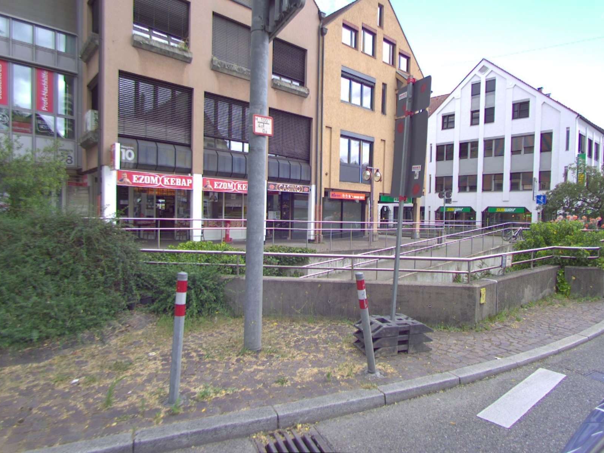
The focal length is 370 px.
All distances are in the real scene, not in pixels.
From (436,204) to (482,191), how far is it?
493 centimetres

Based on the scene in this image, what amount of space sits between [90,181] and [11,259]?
1257 centimetres

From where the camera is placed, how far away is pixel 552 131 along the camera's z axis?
35328 mm

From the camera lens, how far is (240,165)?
1694 cm

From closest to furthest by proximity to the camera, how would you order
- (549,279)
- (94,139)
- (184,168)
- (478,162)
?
(549,279), (94,139), (184,168), (478,162)

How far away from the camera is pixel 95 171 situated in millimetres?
16383

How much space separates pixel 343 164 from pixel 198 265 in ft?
55.9

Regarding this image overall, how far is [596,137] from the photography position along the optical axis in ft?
118

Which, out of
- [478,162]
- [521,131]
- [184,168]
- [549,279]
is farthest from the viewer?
[478,162]

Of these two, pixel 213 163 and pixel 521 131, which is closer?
pixel 213 163

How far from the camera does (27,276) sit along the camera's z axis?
4456 mm

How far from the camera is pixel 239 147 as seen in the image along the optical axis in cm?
1793

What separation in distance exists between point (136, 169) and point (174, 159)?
168 centimetres

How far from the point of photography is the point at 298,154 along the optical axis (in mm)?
19292

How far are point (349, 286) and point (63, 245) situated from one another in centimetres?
940

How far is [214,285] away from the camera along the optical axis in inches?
523

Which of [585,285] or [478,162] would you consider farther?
[478,162]

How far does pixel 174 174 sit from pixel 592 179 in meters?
27.1

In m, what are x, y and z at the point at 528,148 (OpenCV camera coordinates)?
(21.65, -7.13, 35.46)

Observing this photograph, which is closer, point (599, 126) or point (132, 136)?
point (132, 136)

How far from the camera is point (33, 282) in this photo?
4400 millimetres

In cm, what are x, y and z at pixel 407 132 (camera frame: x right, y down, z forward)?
(117, -101, 415)

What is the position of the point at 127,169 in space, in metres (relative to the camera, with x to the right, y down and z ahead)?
(-6.99, -2.21, 15.07)
